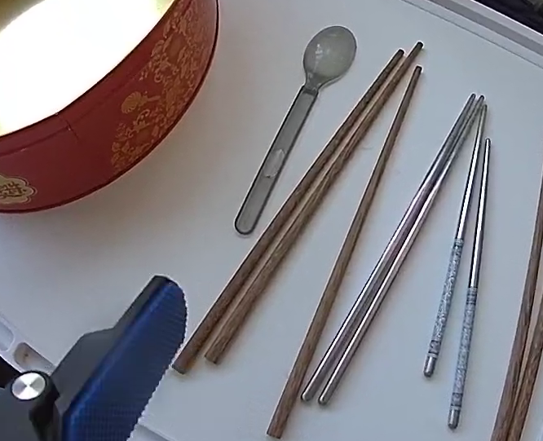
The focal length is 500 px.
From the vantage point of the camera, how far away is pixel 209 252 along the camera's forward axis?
0.280 m

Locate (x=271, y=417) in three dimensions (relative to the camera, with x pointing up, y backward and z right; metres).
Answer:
(-0.105, -0.251, -0.004)

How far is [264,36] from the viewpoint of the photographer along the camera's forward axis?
0.326 m

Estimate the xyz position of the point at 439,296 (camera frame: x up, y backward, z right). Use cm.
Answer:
(-4.5, -27.0, 9.3)

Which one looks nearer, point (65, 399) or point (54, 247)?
point (65, 399)

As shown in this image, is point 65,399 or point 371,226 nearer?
point 65,399

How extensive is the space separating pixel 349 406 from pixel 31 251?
202mm

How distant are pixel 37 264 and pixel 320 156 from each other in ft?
0.611

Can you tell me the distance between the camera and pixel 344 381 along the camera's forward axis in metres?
0.257

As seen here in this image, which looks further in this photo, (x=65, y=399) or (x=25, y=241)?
(x=25, y=241)

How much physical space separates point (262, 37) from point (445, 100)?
133 mm

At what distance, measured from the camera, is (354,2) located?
0.337m

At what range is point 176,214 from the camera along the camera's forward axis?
0.940ft

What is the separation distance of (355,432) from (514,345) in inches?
4.08

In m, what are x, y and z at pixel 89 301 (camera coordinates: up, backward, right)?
(-0.048, -0.271, -0.105)

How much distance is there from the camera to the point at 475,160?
293 millimetres

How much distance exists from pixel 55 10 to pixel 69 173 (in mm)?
160

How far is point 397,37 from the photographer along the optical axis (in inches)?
12.87

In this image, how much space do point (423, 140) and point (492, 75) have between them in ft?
0.266

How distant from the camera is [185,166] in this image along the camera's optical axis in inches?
11.66

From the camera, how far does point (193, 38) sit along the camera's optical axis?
0.270m

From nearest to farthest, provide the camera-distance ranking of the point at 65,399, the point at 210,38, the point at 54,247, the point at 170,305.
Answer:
1. the point at 65,399
2. the point at 170,305
3. the point at 54,247
4. the point at 210,38

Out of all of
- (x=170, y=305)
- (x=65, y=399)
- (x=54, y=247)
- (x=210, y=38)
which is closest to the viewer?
(x=65, y=399)
